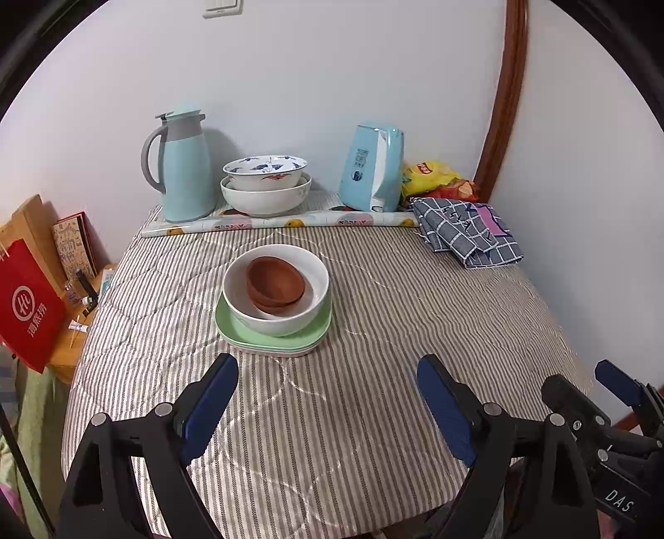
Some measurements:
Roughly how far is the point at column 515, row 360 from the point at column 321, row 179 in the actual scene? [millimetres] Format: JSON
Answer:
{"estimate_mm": 605}
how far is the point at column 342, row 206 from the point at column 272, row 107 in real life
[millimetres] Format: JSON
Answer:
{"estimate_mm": 301}
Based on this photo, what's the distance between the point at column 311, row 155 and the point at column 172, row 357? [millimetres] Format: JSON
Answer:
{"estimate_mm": 550}
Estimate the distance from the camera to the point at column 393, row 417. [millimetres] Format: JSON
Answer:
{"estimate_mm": 252}
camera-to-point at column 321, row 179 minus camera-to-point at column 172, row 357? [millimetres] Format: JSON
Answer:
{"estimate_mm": 365}
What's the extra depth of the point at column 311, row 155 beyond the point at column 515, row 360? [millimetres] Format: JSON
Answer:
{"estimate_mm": 269}
